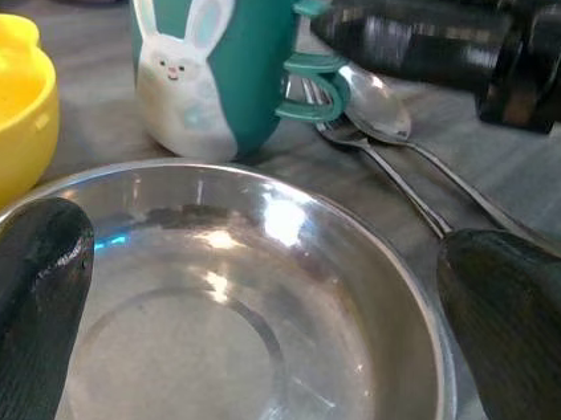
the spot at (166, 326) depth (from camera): 197 millimeters.
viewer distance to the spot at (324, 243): 215 millimeters.
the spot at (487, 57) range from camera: 194 millimeters.
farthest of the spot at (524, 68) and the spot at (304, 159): The spot at (304, 159).
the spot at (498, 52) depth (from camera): 192 millimeters.
